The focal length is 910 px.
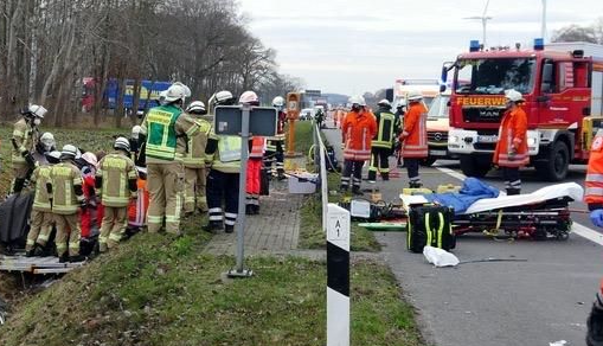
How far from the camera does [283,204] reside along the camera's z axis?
15.6 meters

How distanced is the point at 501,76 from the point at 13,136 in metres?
10.3

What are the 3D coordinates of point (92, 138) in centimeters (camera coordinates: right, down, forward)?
(-790, -132, 3437)

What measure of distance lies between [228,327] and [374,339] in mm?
1195

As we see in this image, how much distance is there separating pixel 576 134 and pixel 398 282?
42.4 feet

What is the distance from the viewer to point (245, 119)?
8628 mm

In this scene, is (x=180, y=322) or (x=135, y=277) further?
(x=135, y=277)

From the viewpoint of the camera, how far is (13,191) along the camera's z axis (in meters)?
16.3

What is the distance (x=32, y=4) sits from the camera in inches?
1745

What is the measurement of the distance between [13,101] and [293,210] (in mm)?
29387

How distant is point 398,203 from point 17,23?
31.1 metres

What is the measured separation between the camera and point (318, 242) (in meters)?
11.2

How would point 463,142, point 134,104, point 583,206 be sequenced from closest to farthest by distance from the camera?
point 583,206, point 463,142, point 134,104

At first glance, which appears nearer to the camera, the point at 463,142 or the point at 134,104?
the point at 463,142

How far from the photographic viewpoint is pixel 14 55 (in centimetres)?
4108

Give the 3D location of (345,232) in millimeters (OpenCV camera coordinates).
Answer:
(268, 365, 5546)

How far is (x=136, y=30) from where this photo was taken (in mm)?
55474

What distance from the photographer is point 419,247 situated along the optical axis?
1099 cm

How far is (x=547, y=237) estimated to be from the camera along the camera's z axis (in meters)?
12.2

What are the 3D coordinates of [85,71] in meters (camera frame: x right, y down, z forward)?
(-13.36, -6.28, 56.17)

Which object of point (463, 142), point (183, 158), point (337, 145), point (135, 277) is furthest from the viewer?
point (337, 145)

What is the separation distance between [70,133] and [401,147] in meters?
24.0

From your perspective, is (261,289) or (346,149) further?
(346,149)
